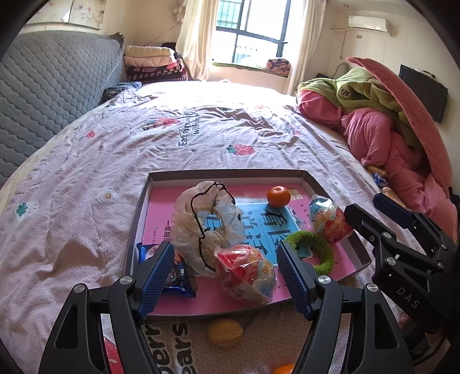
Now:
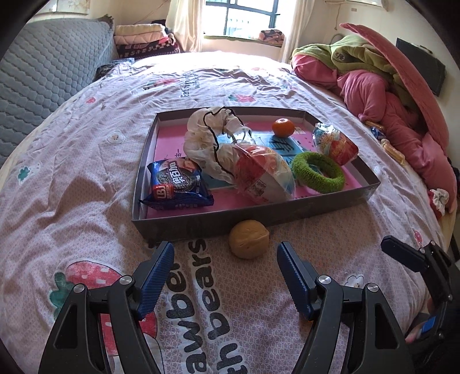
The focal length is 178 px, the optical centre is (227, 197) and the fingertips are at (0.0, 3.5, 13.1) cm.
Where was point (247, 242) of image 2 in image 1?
[222, 339]
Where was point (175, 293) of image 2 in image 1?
[161, 366]
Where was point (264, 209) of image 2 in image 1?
[240, 312]
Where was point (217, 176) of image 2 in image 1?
[201, 271]
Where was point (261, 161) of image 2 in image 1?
[241, 273]
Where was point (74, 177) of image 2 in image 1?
[68, 239]
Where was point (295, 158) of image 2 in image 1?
[286, 237]
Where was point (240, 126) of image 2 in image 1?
[230, 208]
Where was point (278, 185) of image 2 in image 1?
[256, 293]
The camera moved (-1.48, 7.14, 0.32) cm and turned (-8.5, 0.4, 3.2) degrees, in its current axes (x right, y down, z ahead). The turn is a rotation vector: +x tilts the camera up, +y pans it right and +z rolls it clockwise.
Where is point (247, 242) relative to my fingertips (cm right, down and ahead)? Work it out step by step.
Same point in image 1: (222, 339)
Lens distortion: too large to triangulate
Depth ≈ 13.3 cm
Right of the camera = (x - centre x) · depth / focal length = (247 - 227) · 13.3 / 178 = 1.5 cm
Down from the camera = (y - centre y) · depth / focal length = (242 - 197) · 13.3 / 178 = 3.4 cm
From the fingertips = (right, down, depth) - fingertips = (1.5, 3.4, 13.3) - (0.0, 3.5, 13.1) = (1.5, -0.1, 0.2) cm
Is that point where the fingertips would close? yes
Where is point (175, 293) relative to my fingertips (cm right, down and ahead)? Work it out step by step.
Same point in image 1: (161, 366)
Lens distortion: too large to triangulate
Depth ≈ 12.1 cm
Right of the camera ≈ -4.0 cm
Down from the camera ≈ 7.6 cm
From the fingertips = (right, down, depth) - fingertips = (-4.0, 7.6, 12.1) - (0.0, 3.5, 13.1) = (-4.0, 4.1, -1.0) cm
Is that point where the fingertips would close? no
